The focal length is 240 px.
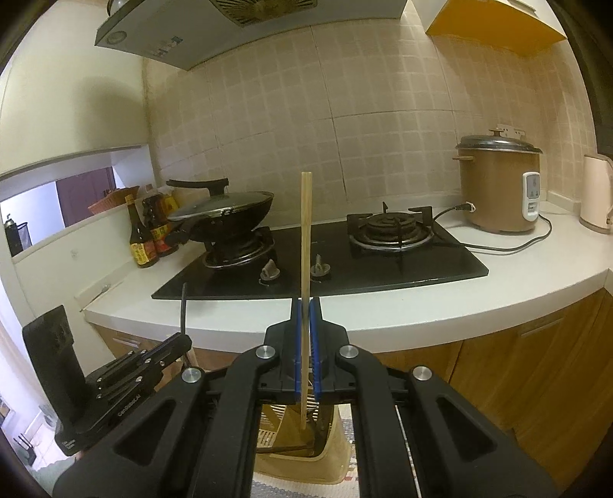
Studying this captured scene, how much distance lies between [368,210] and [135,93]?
3.846 ft

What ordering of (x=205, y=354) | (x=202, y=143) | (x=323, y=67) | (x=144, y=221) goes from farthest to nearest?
(x=202, y=143), (x=144, y=221), (x=323, y=67), (x=205, y=354)

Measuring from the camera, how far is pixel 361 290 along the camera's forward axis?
378mm

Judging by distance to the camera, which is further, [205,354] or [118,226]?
[118,226]

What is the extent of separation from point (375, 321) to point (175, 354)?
9.78 inches

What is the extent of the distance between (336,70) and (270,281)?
738mm

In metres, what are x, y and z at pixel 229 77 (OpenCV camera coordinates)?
(-0.298, -0.670, 0.705)

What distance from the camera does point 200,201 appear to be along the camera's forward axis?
549 mm

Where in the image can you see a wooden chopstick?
[305,238]

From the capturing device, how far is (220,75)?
70.4 cm

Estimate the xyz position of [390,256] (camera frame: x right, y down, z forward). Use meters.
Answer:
(0.176, 0.015, 0.465)

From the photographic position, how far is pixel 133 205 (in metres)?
0.69

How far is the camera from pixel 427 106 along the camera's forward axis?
25.12 inches

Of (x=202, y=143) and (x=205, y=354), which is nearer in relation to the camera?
(x=205, y=354)

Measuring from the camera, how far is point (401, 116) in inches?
26.61

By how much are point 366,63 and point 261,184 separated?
609mm

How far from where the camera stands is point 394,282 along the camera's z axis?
37.5 centimetres

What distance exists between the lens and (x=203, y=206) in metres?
0.51
